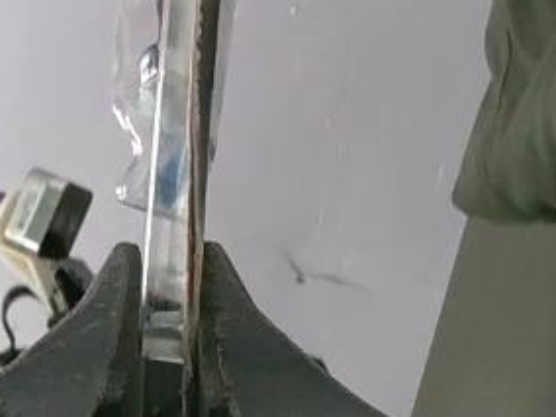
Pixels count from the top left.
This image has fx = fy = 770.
**Question:** Looking at this photo, what's the depth of the surface at (235, 394) (metres)?
**Answer:** 0.079 meters or so.

**Question:** Where along the depth axis is the surface at (359, 136), counting from the camera (metres)?
**Answer:** About 0.785 meters from the camera.

**Question:** Need to know the nearer one: the surface at (163, 261) or the surface at (36, 47).
**Answer:** Looks like the surface at (163, 261).

**Question:** Say which is nearer to the lens: the surface at (511, 24) or the surface at (359, 265).
**Answer:** Pretty sure it's the surface at (511, 24).

**Question:** What's the distance from my viewpoint to the surface at (316, 296) (metres)?
**Answer:** The camera is 0.795 meters from the surface at (316, 296).

**Question:** need distance the surface at (359, 136) to the surface at (36, 47)
[metres]
**Answer:** It comes to 0.333 meters.

**Question:** Could you work out the distance between the surface at (235, 394) and the surface at (359, 265) (metres)?
**Answer:** Looks like 0.726 meters.

